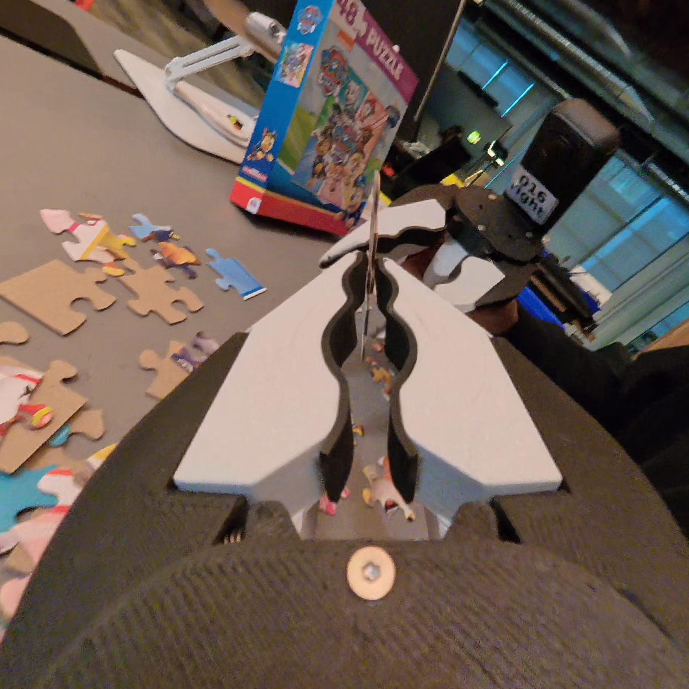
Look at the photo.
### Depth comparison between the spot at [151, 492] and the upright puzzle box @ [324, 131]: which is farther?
The upright puzzle box @ [324, 131]

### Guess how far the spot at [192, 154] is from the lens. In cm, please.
40.2 cm

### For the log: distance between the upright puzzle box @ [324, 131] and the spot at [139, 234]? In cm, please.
21.2 cm

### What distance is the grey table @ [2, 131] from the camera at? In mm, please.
249 mm

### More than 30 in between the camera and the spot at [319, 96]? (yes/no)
No

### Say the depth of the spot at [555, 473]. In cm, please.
6.6 cm

